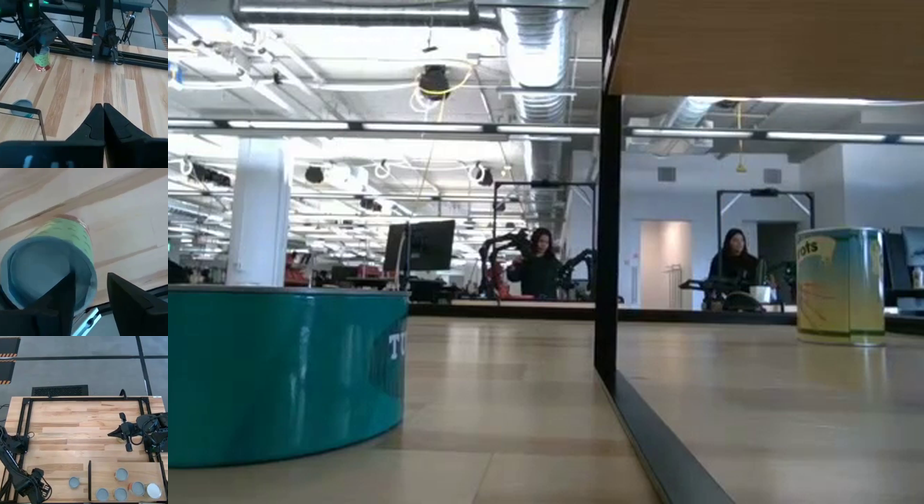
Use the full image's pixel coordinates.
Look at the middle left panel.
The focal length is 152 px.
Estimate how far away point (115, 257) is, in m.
0.183
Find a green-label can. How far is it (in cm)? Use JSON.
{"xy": [50, 275], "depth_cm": 10.4}
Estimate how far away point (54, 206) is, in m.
0.161
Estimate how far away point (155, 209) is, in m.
0.158
